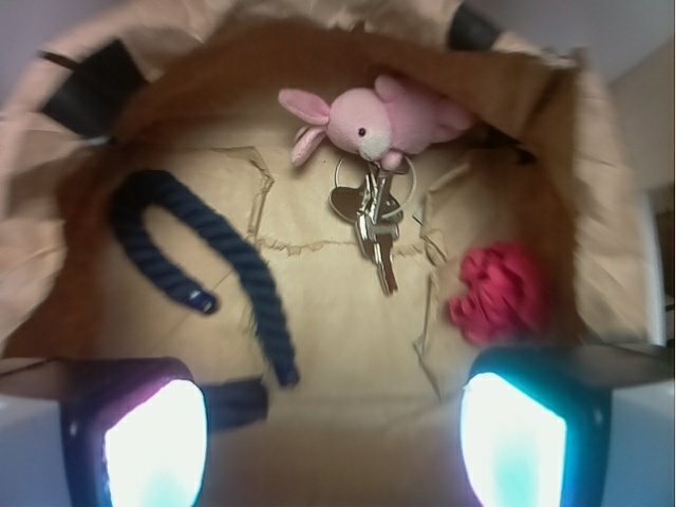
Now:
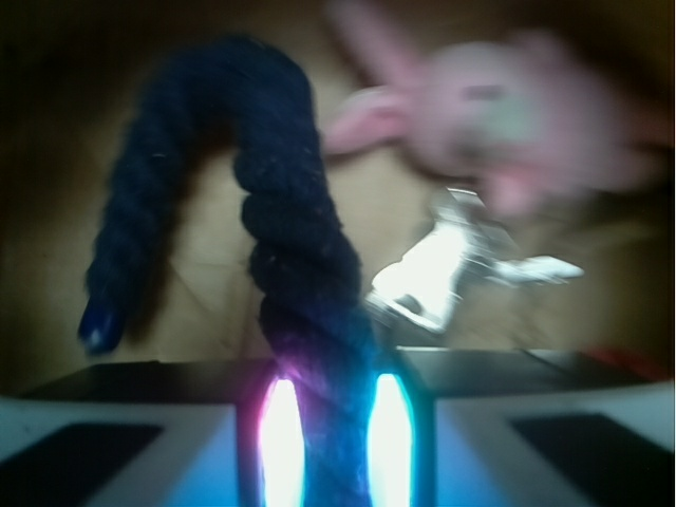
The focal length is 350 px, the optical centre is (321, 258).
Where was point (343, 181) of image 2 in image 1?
[302, 176]
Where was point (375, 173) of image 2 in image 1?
[321, 168]
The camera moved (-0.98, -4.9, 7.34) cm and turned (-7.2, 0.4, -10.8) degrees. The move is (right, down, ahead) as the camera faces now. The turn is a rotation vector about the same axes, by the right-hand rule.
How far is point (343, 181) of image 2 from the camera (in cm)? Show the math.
Same point in image 1: (302, 176)
Lens distortion: small
Corrected for the turn = (302, 176) rotated by (7.2, -0.4, 10.8) degrees = (319, 126)
Parallax in y = 126 − 181 = -55 px
Pixels from centre = 126 − 258 = -132 px
Depth = (focal length × move down − pixels from centre × move ahead) / parallax = (350 × (-4.9) − (-132) × 7.34) / (-55) = (-1715 − (-968.88)) / (-55) = -746.12 / (-55) = 13.6 cm
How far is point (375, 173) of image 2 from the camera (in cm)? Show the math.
Same point in image 1: (321, 168)
Lens distortion: small
Corrected for the turn = (321, 168) rotated by (7.2, -0.4, 10.8) degrees = (340, 121)
Parallax in y = 121 − 173 = -52 px
Pixels from centre = 121 − 258 = -137 px
Depth = (focal length × move down − pixels from centre × move ahead) / parallax = (350 × (-4.9) − (-137) × 7.34) / (-52) = (-1715 − (-1005.58)) / (-52) = -709.42 / (-52) = 13.6 cm
